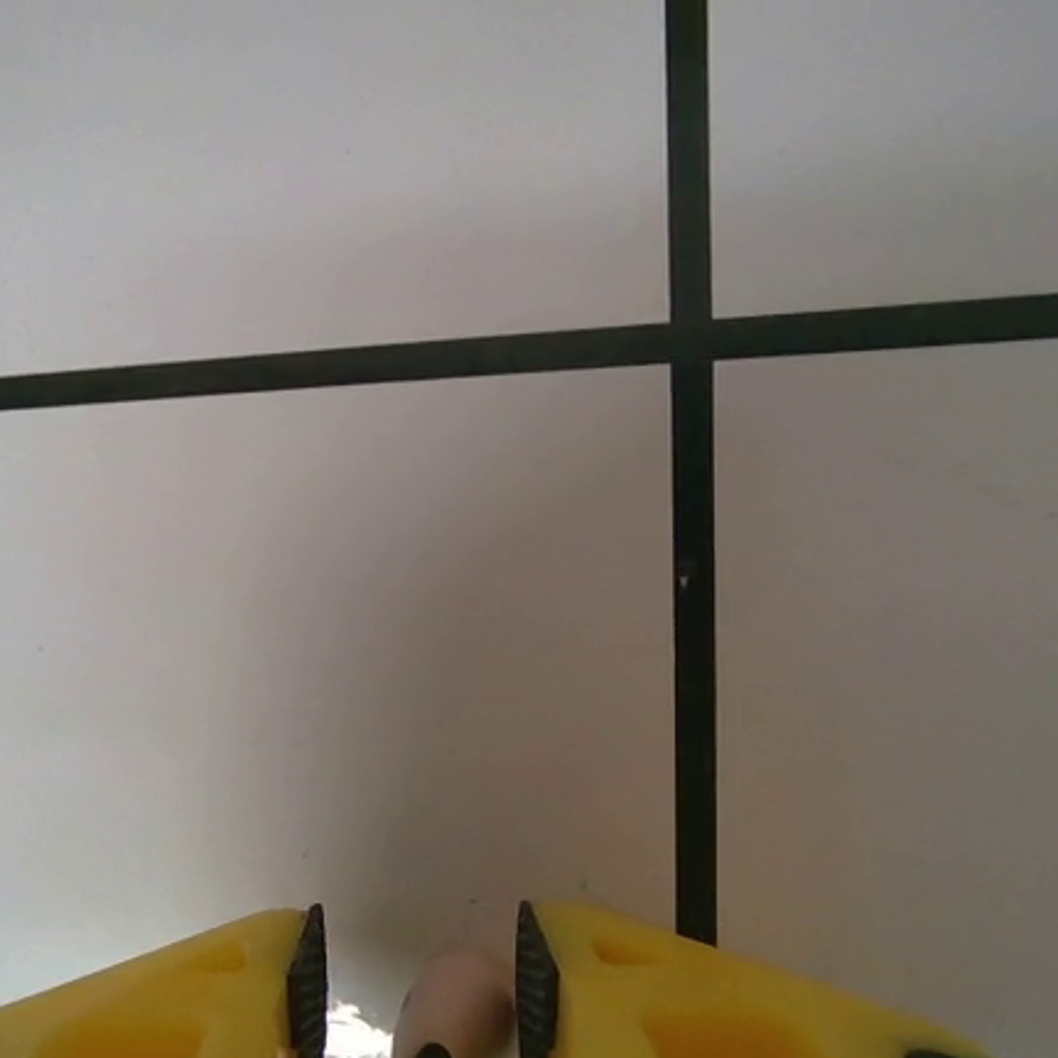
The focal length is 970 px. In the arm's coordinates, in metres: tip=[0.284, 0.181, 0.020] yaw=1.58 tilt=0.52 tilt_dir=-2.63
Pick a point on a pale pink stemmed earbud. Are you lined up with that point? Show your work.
Pale pink stemmed earbud: at (447, 1022)
Going straight down, the gripper lands at: (447, 918)
Offset right in the picture ≈ 0.000 m
Offset up in the picture ≈ -0.011 m
Picture right, in the arm's axes = (cos(yaw), sin(yaw)) = (cos(1.58), sin(1.58)) = (-0.009, 1.000)
Picture up, in the arm's axes = (-sin(yaw), cos(yaw)) = (-1.000, -0.009)
Move = offset right × picture right + offset up × picture up = 0.000 × (-0.009, 1.000) + (-0.011) × (-1.000, -0.009) = (0.011, 0.000) m
New position = tip + move = (0.284, 0.181) + (0.011, 0.000) = (0.295, 0.181) m
Length of the move = √(0.011² + 0.000²) = 0.011 m
Lined up (within 0.02 m)? 0.011 < 0.02, so yes
